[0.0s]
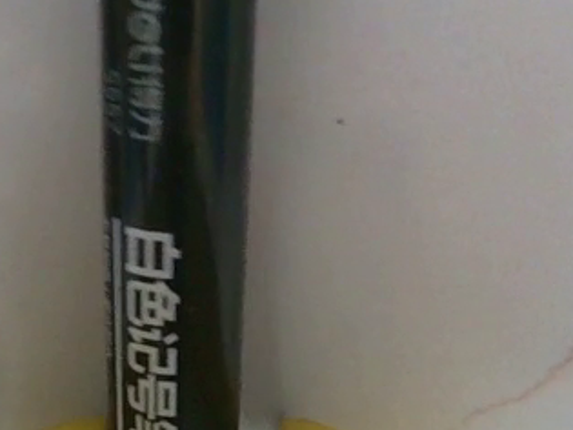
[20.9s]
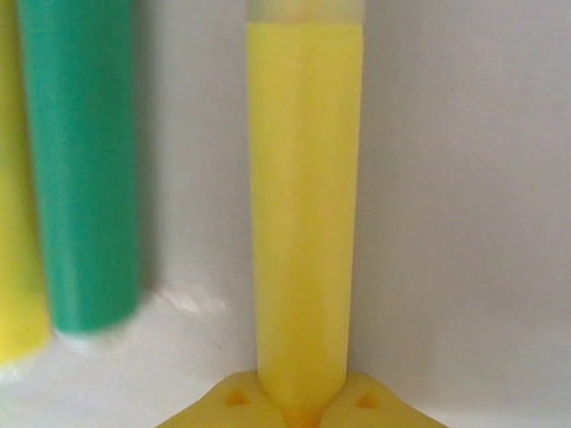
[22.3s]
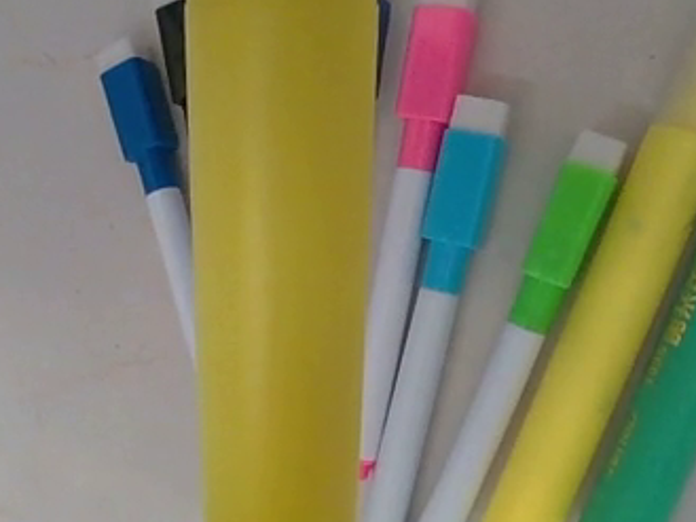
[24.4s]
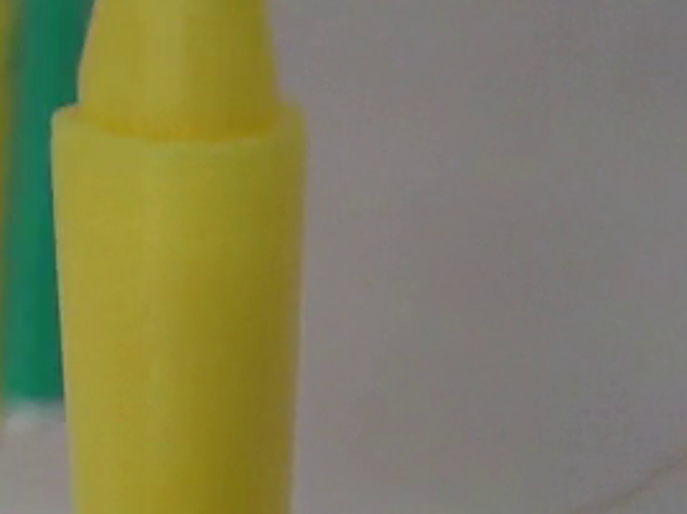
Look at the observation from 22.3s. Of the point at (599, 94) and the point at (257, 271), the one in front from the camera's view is the point at (257, 271).
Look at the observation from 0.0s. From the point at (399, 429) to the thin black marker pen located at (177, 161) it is 5.0 cm.
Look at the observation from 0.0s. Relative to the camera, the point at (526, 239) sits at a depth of 8.6 cm.
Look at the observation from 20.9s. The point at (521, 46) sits 7.2 cm from the camera.
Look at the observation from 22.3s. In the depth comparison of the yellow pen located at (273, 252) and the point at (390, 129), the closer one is the yellow pen located at (273, 252).
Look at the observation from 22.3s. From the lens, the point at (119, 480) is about 22.4 cm away.
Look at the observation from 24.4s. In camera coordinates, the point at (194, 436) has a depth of 6.4 cm.
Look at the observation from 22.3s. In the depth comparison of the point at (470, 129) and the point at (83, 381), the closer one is the point at (470, 129).
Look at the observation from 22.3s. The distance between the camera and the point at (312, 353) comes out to 6.5 cm.
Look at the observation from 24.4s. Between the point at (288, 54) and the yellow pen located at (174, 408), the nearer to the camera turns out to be the yellow pen located at (174, 408).
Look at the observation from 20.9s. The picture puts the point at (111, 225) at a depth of 7.9 cm.
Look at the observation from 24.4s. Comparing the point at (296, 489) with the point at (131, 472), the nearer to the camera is the point at (131, 472).
